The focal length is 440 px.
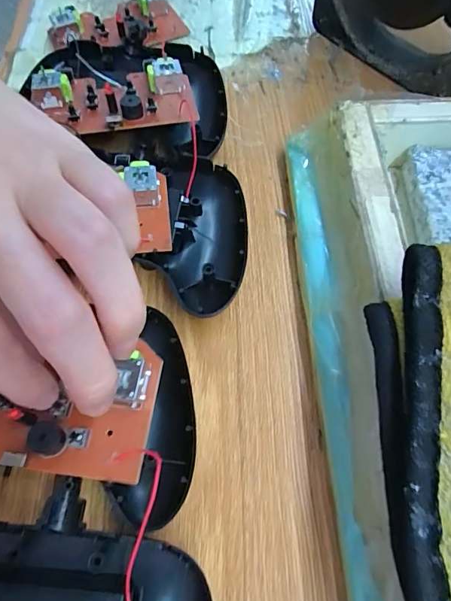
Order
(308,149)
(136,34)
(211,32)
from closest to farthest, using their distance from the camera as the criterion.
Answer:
(308,149), (136,34), (211,32)

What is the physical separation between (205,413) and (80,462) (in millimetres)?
53

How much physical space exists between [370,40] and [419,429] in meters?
0.276

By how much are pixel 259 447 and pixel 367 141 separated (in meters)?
0.152

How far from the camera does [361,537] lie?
0.162m

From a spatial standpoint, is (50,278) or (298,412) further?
(298,412)

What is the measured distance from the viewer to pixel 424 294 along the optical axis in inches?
5.75

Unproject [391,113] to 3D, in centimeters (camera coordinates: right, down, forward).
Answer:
(8.5, -9.6, 21.8)

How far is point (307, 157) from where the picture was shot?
9.41 inches

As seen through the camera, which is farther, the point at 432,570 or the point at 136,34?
the point at 136,34

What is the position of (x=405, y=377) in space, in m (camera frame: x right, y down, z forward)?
(0.058, 0.024, 0.141)

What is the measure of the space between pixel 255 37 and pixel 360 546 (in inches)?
12.39

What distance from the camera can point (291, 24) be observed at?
31.6 cm

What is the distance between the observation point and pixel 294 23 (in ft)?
1.034

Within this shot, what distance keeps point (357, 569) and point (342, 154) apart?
0.175 meters

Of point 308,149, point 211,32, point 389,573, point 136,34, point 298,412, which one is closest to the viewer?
point 389,573

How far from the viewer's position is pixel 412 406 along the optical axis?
0.136 meters

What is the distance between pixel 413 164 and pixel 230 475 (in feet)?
0.579

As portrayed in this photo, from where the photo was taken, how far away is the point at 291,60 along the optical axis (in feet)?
0.968

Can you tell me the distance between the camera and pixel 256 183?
252mm

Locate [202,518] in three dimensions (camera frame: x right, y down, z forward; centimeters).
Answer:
(-0.9, 8.5, 17.8)

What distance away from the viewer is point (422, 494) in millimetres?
126

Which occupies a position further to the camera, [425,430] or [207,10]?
[207,10]
